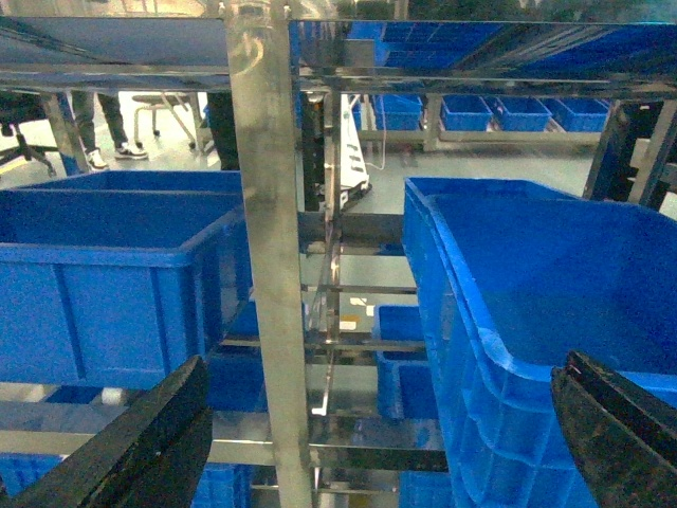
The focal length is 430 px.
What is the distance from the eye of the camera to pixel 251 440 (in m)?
0.44

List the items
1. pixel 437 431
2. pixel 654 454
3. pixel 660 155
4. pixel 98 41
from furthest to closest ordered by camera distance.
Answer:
pixel 660 155, pixel 437 431, pixel 98 41, pixel 654 454

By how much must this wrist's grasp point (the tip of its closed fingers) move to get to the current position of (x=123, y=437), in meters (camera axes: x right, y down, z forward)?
(-0.046, 0.007, -0.029)

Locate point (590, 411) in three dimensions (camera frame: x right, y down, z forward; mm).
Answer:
(51, 31, 89)

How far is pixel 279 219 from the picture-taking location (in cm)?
31.1

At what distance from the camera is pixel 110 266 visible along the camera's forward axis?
43.7 centimetres

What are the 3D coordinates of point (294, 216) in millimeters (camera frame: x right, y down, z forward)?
(-39, -34, 310)

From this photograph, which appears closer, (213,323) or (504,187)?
(213,323)

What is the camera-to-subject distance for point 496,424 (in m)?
0.30

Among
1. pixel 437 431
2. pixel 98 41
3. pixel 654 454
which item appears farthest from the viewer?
pixel 437 431

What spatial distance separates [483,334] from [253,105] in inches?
8.75

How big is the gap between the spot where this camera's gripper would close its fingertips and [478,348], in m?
0.23

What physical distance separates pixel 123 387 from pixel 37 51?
367 millimetres

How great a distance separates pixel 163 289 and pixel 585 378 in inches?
17.05

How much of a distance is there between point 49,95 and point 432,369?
1.08 meters

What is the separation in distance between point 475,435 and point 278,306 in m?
0.18

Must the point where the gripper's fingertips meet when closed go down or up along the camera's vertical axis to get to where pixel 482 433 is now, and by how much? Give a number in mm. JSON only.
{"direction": "down", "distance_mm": 102}

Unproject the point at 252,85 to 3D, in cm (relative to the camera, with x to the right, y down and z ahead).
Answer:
(-6.1, -11.2, 26.9)

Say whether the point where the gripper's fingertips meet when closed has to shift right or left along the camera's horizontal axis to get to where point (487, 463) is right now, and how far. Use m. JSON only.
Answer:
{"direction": "right", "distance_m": 0.094}

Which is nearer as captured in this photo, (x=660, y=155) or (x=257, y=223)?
(x=257, y=223)

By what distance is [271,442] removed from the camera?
43.8cm

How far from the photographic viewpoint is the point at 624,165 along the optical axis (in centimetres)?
108.6

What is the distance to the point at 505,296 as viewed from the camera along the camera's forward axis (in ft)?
2.32

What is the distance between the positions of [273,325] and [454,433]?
18.2cm

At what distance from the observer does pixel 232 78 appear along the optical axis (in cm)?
27.1

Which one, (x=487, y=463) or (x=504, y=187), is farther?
(x=504, y=187)

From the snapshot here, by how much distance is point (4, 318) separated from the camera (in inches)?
18.32
